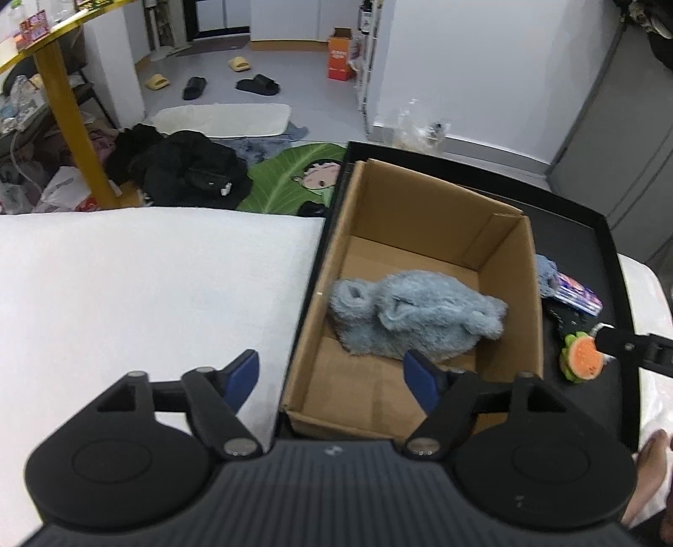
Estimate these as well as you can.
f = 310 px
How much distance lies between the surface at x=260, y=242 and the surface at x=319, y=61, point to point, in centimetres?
180.7 centimetres
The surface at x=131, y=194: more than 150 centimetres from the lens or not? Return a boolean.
False
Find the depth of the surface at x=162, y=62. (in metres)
1.598 metres
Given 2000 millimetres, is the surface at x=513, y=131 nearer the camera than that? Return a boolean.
True
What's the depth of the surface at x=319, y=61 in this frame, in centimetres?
155.7 centimetres
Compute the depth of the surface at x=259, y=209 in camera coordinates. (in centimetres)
87.9 centimetres
